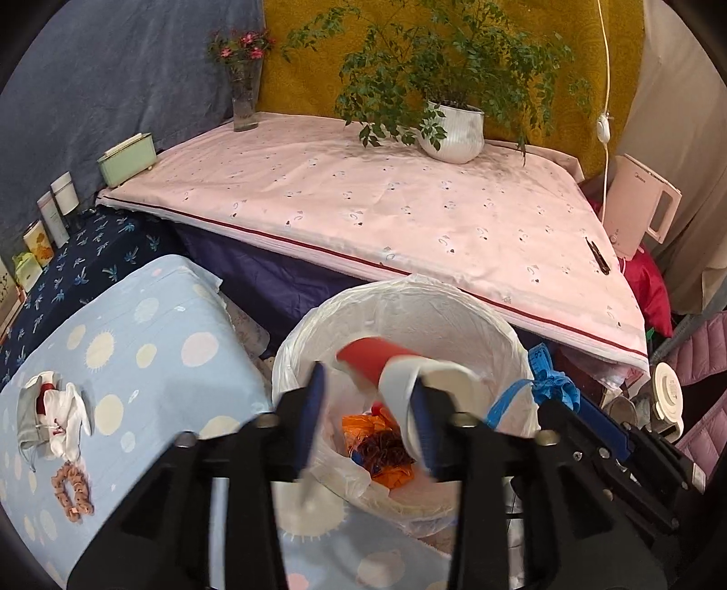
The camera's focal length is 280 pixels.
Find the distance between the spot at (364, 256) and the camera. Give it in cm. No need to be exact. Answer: The spot at (364, 256) sits about 33 centimetres away.
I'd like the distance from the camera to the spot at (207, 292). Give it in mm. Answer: The camera is 363 millimetres from the spot at (207, 292).
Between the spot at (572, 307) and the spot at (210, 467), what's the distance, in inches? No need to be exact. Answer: Best guess: 15 inches.
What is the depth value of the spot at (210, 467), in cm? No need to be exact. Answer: About 6 centimetres from the camera.
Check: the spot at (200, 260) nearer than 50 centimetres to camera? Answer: No
